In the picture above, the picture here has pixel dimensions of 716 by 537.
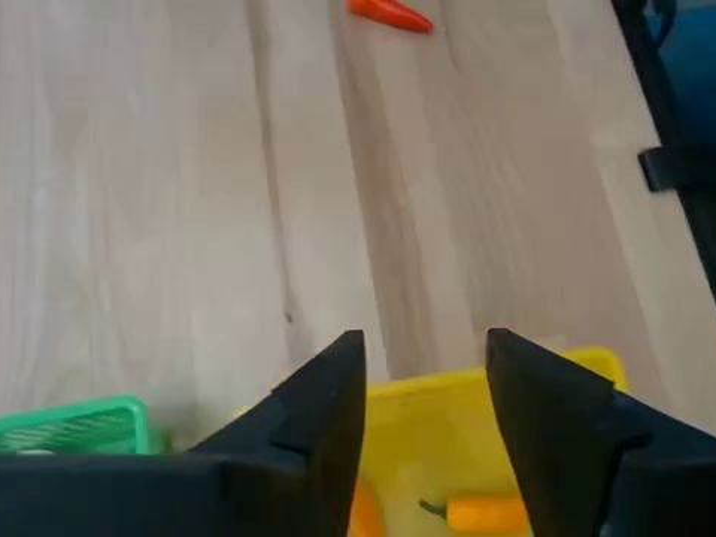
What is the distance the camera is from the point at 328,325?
242 millimetres

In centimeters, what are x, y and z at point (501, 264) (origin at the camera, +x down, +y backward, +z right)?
(-0.2, -25.5, 7.7)

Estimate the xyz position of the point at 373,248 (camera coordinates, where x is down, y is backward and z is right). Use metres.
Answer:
(-0.010, -0.254, 0.008)

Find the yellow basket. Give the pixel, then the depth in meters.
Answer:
(452, 434), 0.228 meters

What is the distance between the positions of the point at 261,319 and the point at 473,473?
0.126m

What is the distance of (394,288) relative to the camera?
24.9cm

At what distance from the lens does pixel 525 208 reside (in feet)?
0.867

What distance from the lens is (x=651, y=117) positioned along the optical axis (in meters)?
0.284

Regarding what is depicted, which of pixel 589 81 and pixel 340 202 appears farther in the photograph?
pixel 589 81

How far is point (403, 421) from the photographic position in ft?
0.750

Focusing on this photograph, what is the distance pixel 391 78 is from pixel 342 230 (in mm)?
99

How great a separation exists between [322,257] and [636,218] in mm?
177

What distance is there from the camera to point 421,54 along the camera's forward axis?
288 millimetres

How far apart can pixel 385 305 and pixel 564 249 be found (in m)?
0.103

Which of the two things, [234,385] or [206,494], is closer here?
[206,494]

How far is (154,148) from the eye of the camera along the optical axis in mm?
264

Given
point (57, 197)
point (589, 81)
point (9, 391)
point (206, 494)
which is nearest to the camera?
point (206, 494)

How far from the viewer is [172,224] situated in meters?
0.253
